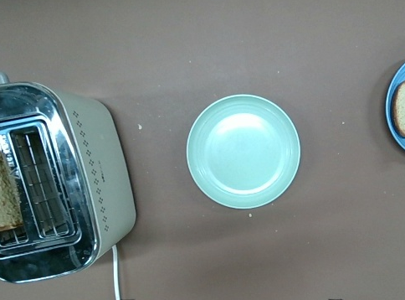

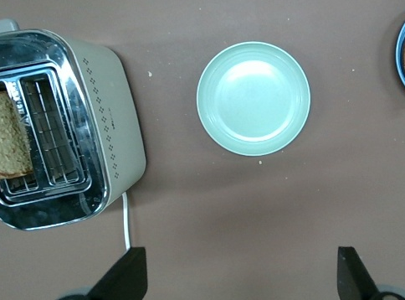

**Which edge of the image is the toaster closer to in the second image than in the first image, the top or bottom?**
Top

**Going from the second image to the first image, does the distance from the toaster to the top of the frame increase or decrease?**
Increase

